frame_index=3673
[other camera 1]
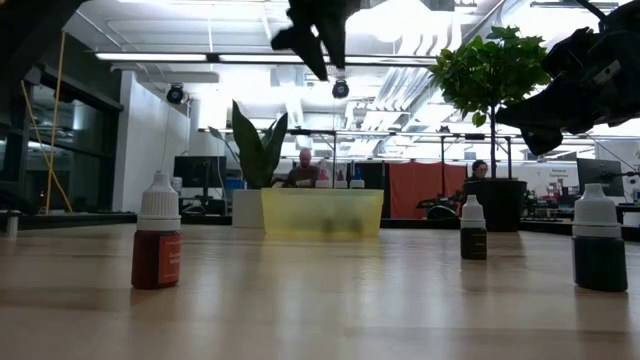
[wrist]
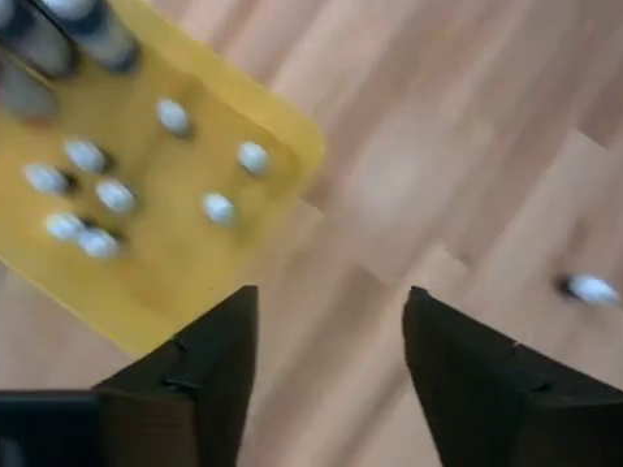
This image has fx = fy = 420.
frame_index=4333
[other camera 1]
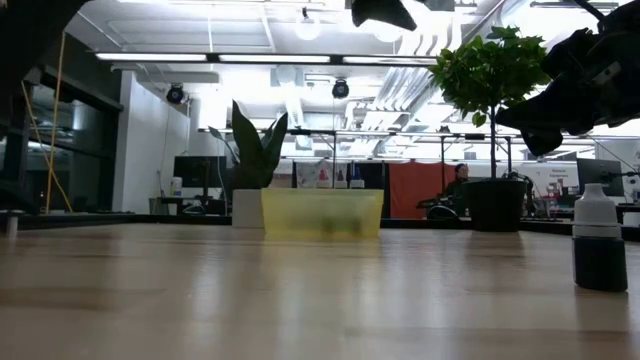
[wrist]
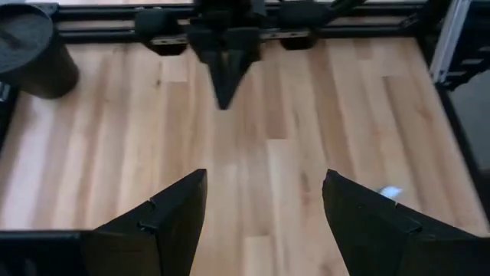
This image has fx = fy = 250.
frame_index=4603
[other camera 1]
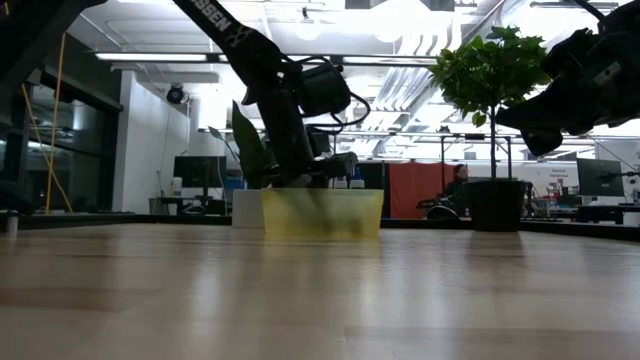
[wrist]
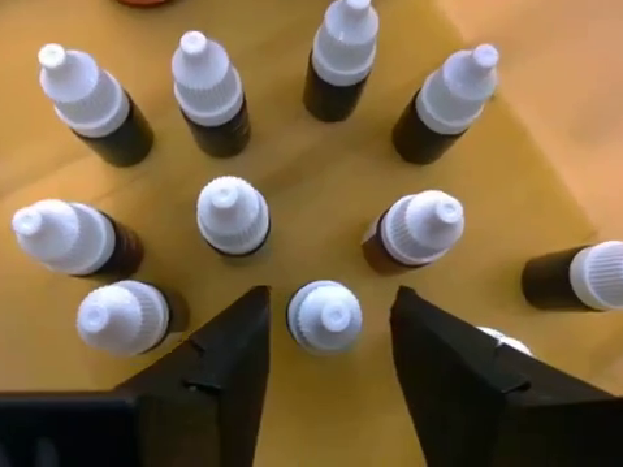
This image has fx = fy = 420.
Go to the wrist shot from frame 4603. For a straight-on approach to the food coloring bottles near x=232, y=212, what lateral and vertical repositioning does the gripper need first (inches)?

left 1.0 inches; up 1.1 inches

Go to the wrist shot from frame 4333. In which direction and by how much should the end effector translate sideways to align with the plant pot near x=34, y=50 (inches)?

left 12.0 inches

